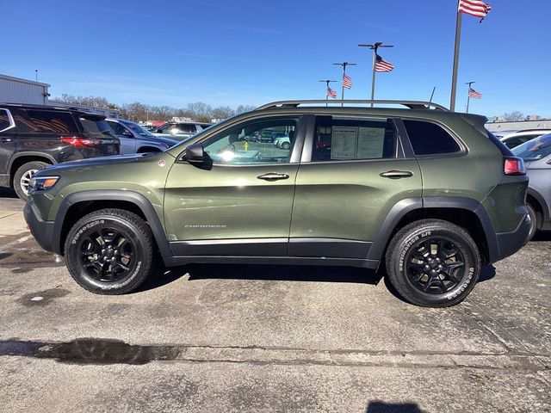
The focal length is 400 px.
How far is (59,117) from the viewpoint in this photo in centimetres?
812

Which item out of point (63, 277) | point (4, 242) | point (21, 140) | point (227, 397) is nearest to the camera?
point (227, 397)

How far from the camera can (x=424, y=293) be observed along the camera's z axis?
3.81 metres

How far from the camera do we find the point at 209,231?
148 inches

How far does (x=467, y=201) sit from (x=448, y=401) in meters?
1.81

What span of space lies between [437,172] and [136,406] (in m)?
3.02

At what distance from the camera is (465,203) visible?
3631 mm

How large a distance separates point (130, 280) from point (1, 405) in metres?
1.62

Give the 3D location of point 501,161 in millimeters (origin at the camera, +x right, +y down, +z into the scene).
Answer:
(2074, -415, 3707)

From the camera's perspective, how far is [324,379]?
8.87ft

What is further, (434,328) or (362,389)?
(434,328)

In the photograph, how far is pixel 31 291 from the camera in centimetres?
407

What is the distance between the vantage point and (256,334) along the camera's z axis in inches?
130

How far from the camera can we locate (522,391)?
2.59 m

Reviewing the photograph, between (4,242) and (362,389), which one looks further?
(4,242)

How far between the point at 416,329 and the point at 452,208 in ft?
3.81

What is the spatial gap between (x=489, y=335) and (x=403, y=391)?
121cm

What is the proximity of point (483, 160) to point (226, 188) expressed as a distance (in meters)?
2.36

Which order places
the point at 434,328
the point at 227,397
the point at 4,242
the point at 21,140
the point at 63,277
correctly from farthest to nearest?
the point at 21,140
the point at 4,242
the point at 63,277
the point at 434,328
the point at 227,397

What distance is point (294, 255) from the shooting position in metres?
3.80

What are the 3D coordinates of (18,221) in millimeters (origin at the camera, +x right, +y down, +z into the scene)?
(-4387, 257, 6895)

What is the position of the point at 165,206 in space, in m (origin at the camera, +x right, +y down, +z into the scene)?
(-1.02, 0.00, 3.74)

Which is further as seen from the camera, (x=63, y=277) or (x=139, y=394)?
(x=63, y=277)
